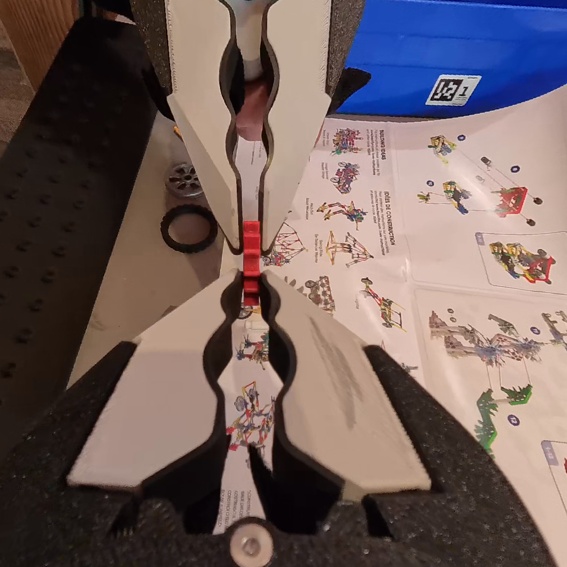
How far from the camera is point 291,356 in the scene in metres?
0.094

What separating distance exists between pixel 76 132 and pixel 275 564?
348 mm

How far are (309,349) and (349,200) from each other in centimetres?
25.4

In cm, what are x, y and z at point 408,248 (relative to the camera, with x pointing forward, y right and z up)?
(31.0, 9.8, 2.5)

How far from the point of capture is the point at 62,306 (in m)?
0.225

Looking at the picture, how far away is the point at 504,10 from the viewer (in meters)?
0.320

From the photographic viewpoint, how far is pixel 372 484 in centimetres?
6.2

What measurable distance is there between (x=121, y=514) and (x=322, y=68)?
0.159 metres

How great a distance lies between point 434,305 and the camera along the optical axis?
0.918 ft

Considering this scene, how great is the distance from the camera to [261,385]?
0.756 ft

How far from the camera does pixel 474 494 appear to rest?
62 millimetres

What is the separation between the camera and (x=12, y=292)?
221mm

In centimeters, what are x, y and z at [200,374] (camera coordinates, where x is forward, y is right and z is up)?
(8.3, -2.0, -2.2)

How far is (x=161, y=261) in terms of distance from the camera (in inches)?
10.77

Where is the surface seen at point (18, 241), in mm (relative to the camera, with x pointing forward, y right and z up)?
(240, -184, 27)
